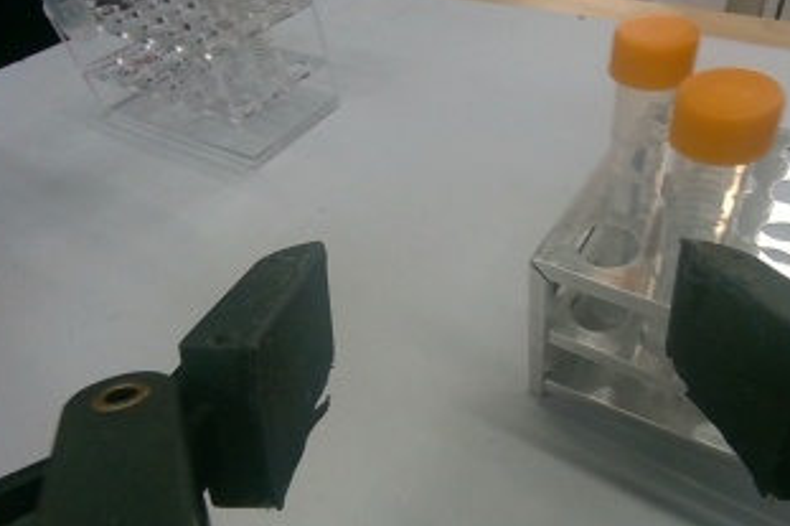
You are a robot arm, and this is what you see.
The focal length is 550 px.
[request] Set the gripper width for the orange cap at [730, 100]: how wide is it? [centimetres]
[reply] 2.0 centimetres
